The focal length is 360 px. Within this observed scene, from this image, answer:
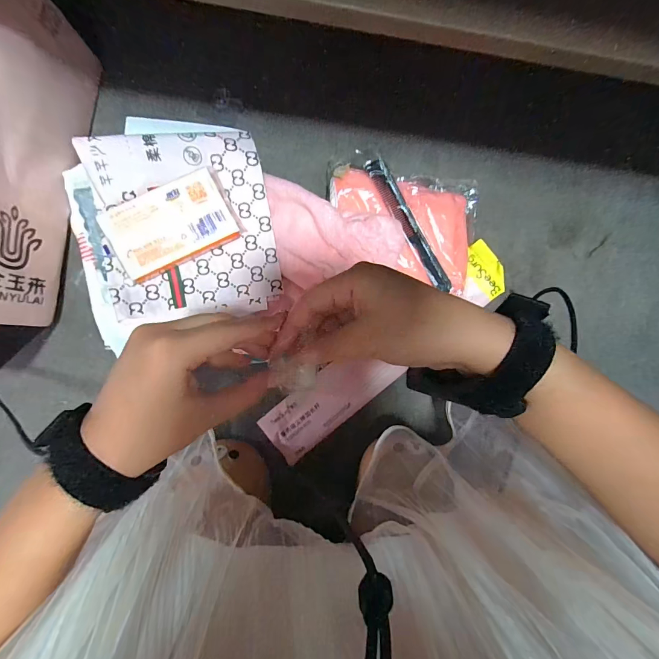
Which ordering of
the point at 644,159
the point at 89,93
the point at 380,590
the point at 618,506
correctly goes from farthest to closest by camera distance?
the point at 644,159, the point at 89,93, the point at 618,506, the point at 380,590

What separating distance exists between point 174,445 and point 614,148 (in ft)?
2.005

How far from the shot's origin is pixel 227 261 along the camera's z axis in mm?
375

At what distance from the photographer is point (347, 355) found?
225mm

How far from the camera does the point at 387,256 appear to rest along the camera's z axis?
0.377 metres

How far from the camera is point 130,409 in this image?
0.186 m

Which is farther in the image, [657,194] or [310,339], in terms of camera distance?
[657,194]

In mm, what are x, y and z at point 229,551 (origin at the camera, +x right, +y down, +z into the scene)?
(-79, 173, 280)

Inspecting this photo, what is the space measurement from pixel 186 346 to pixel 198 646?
168 millimetres

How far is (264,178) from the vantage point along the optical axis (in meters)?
0.374

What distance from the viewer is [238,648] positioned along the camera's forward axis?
209 mm

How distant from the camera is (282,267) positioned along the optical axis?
1.248 ft

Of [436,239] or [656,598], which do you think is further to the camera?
[436,239]

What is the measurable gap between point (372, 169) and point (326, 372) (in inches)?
9.88

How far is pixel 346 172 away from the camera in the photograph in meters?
0.414

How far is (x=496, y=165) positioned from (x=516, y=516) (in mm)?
420

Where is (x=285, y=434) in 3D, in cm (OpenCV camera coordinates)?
(-5.7, 13.6, 46.4)

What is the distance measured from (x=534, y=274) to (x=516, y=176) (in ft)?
0.434

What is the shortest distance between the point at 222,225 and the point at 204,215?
0.060 feet

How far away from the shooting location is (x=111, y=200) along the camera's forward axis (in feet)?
1.131

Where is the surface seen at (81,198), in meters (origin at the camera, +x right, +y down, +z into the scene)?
(-0.250, -0.132, 0.362)

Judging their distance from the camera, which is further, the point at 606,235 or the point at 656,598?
the point at 606,235

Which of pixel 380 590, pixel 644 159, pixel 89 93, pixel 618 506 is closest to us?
pixel 380 590
